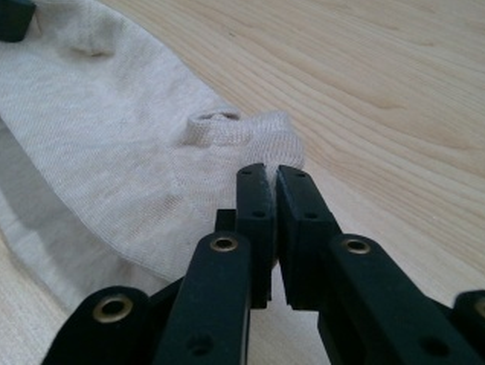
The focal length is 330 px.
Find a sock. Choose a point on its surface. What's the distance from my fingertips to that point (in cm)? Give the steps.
Where the fingertips would meet: at (269, 200), depth ≈ 11.2 cm
Sock: at (138, 144), depth ≈ 13.3 cm
Forward = object depth − fingertip depth = 13.3 − 11.2 = 2.1 cm
Right of the fingertips ≈ -5.1 cm
Down from the fingertips ≈ -2.1 cm
Straight-line distance = √(forward² + right² + down²) = √(2.1² + (-5.1)² + (-2.1)²) = 5.9 cm
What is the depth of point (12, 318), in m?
0.129
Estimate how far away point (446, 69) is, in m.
0.254
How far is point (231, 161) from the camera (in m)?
0.115
